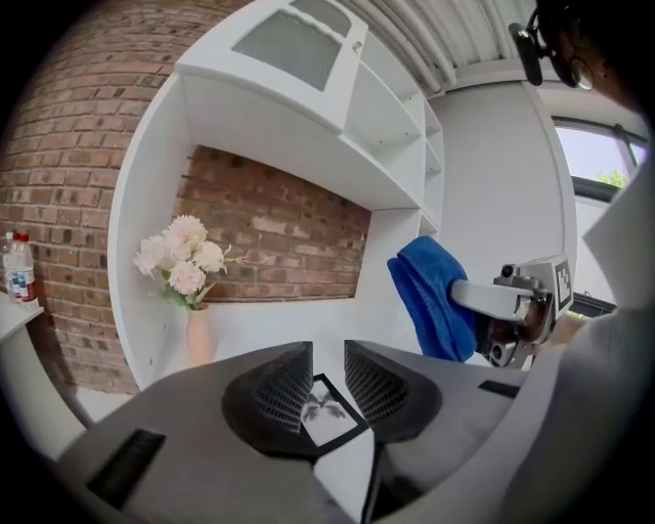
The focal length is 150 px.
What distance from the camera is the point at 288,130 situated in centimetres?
24.8

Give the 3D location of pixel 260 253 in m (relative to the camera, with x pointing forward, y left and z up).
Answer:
(0.505, 0.230, 0.030)

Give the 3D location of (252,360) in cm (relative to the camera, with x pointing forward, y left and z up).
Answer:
(6.7, 3.9, -5.1)

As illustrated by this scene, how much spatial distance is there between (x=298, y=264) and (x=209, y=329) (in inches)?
15.11

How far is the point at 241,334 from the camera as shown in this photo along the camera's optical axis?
0.39 metres

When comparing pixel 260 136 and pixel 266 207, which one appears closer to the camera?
pixel 260 136

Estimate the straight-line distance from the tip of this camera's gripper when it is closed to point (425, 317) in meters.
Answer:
0.09

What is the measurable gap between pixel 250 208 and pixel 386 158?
615mm

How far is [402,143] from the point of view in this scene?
1.771ft

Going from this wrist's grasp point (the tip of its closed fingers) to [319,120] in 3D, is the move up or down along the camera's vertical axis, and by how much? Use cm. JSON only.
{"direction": "up", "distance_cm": 30.0}

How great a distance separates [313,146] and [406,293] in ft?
1.12

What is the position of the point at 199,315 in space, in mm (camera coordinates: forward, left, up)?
(240, 248, -104)

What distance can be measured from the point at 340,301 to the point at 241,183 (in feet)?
1.90

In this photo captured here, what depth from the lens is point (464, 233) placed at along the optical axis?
31.74 inches

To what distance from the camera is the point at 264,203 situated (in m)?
0.48

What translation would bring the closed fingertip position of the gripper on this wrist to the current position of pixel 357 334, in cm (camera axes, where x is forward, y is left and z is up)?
(42.2, -10.2, -21.2)

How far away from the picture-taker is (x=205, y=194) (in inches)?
14.51

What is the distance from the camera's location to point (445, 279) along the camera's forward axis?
5.14 inches

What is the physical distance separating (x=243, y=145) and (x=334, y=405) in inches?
23.88

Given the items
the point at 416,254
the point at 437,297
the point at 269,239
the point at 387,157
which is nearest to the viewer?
the point at 437,297

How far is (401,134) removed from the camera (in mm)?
508

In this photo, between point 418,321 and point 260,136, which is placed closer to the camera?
point 418,321

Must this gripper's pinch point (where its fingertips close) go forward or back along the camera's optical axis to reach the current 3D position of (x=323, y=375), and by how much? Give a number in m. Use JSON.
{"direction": "forward", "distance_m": 0.193}

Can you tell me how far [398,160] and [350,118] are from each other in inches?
10.42

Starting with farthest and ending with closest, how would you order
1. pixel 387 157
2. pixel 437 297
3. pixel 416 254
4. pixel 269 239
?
pixel 387 157, pixel 269 239, pixel 416 254, pixel 437 297

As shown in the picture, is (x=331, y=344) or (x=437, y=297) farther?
(x=331, y=344)

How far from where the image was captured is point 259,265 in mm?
510
